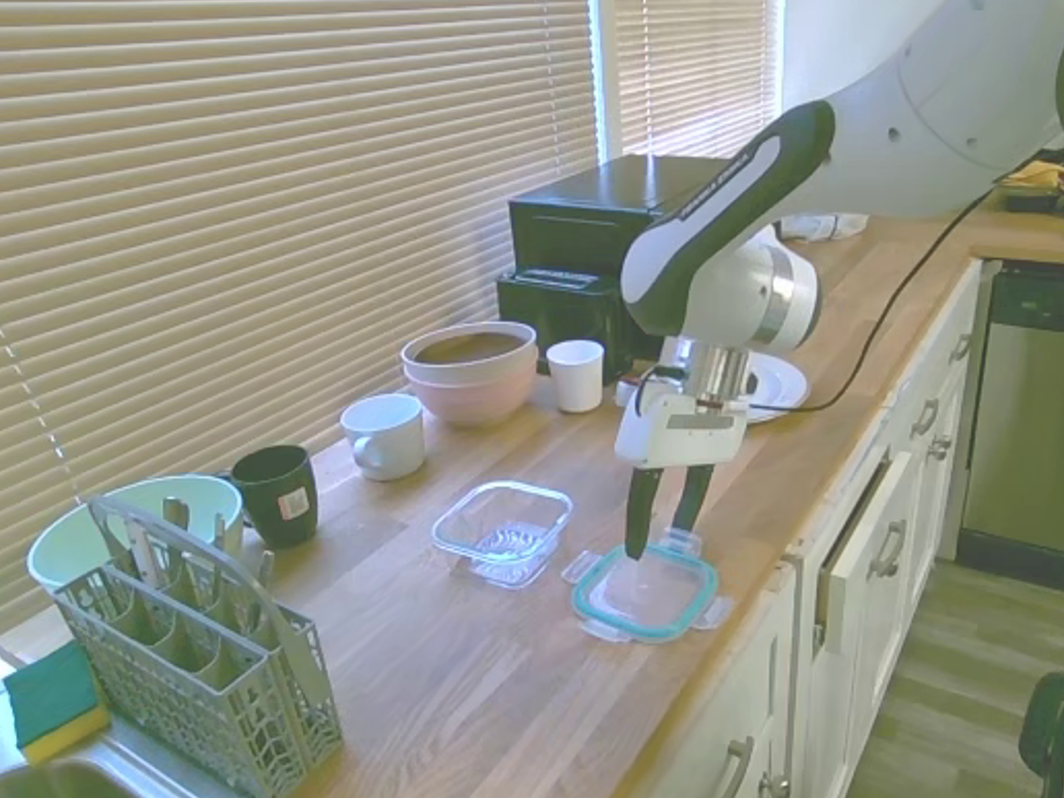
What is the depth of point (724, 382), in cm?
79.8
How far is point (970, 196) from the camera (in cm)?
53.4
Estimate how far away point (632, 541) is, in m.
0.820
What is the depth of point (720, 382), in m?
0.796
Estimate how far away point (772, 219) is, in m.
0.588
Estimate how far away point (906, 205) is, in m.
0.545
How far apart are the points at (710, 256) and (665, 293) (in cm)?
5.2
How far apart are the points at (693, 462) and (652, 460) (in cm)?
12.0
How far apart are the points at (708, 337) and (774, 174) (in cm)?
18.2
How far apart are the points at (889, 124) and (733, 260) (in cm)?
19.4
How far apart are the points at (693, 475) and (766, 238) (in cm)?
27.0
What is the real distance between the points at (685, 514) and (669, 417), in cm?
15.2
